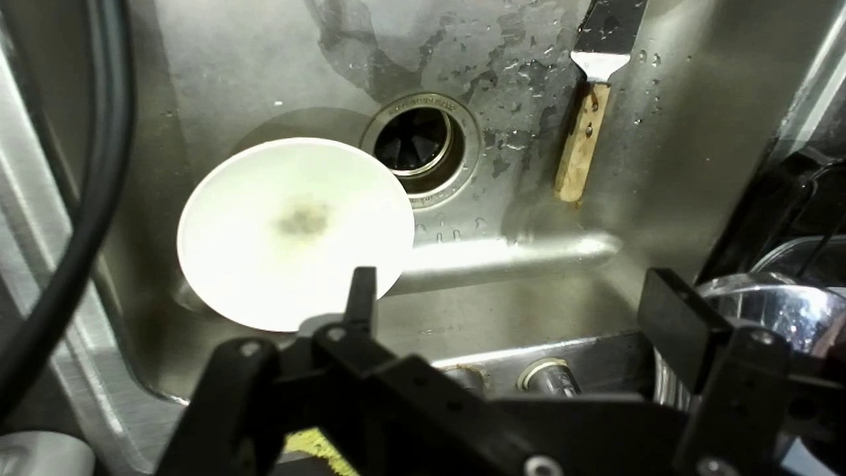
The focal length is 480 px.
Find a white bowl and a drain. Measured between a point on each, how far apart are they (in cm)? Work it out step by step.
White bowl: at (298, 215), depth ≈ 40.1 cm
Drain: at (421, 134), depth ≈ 45.8 cm
Difference across the image ≈ 12.9 cm
Depth difference = 45.8 - 40.1 = 5.7 cm
Total distance = sqrt(difference across the image^2 + depth difference^2) = sqrt(12.9^2 + 5.7^2) = 14.1 cm
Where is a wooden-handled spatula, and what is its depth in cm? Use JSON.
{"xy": [600, 53], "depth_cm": 42.7}
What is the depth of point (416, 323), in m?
0.464
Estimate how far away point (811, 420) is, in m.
0.113
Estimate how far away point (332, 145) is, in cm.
34.4
